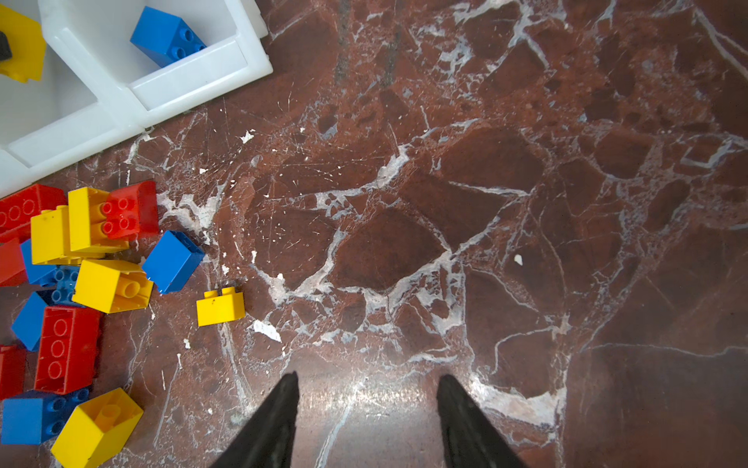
1. If one arm comes in from the left edge of the photo and another from the right, which arm is nearer to the yellow cube at (102, 421), right or left? Answer in JSON.
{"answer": "left"}
2. Using top-left origin pixel coordinates, which of the blue cube at (175, 257) or the yellow cube at (102, 421) has the minimum vertical coordinate? Answer in JSON.
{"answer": "the blue cube"}
